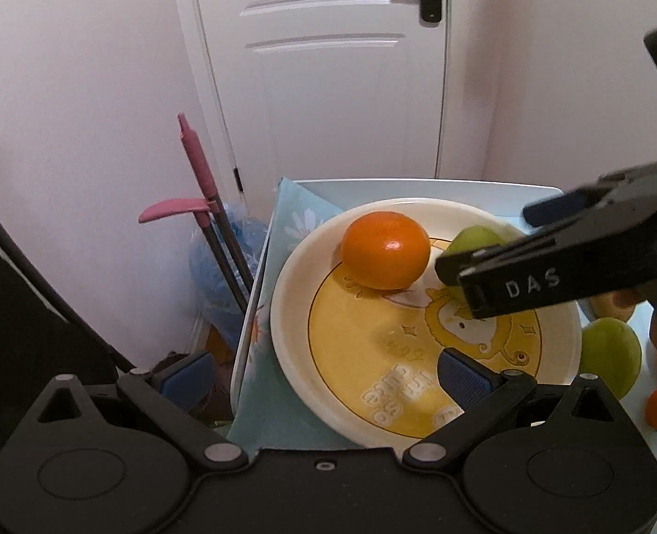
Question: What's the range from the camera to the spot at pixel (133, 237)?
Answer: Close to 73.4 cm.

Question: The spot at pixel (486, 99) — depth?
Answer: 99.0 cm from the camera.

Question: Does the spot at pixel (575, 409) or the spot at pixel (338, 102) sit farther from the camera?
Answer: I think the spot at pixel (338, 102).

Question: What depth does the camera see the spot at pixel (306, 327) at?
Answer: Estimated at 22.1 cm.

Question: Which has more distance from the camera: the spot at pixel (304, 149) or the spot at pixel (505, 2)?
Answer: My answer is the spot at pixel (304, 149).

